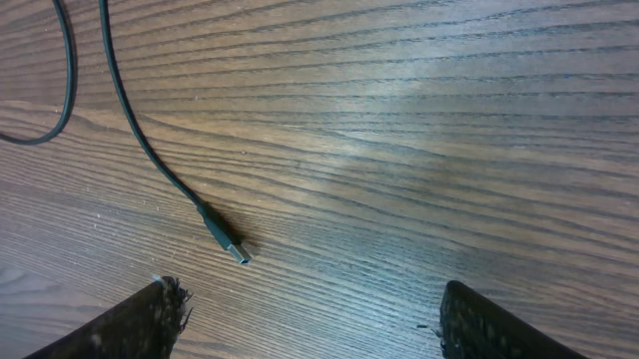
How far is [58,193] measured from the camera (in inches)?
10.63

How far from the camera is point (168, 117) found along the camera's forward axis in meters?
0.215

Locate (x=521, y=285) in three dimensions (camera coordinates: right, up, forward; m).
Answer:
(0.102, -0.054, 0.160)

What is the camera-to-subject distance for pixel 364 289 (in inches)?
7.47

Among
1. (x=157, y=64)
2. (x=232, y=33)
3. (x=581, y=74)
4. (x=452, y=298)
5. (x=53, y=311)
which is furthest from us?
(x=53, y=311)

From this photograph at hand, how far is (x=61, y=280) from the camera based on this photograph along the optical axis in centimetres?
29.3

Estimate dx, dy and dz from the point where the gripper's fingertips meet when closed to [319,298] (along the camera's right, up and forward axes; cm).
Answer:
(0.2, -4.1, 10.7)

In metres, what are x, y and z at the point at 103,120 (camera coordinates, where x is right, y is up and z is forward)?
(-0.156, 0.043, 0.236)

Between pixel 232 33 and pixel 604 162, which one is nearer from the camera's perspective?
pixel 604 162

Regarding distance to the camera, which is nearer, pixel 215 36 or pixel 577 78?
pixel 577 78

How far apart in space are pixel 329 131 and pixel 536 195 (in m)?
0.105

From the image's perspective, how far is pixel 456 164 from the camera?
0.159 m

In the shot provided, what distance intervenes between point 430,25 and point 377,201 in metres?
0.091

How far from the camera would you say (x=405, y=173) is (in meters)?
0.169

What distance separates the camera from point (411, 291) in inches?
7.09

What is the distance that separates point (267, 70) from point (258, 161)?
0.053 m

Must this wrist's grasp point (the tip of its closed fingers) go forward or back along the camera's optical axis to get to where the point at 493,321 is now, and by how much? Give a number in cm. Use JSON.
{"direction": "back", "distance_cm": 2.6}

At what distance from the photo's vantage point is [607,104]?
0.134 meters

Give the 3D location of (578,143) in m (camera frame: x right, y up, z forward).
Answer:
(0.115, 0.015, 0.140)

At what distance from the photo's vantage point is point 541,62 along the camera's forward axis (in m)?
0.139

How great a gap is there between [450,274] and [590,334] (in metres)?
0.067

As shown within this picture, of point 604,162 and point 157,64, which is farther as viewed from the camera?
point 157,64

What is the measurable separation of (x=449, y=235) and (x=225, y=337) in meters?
0.176

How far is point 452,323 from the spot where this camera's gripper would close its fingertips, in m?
0.038

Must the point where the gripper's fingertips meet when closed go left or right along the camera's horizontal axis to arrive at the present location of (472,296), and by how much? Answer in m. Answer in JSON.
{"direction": "right", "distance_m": 0.039}

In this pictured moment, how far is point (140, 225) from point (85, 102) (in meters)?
0.101

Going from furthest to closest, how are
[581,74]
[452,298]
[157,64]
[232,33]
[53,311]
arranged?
[53,311], [157,64], [232,33], [581,74], [452,298]
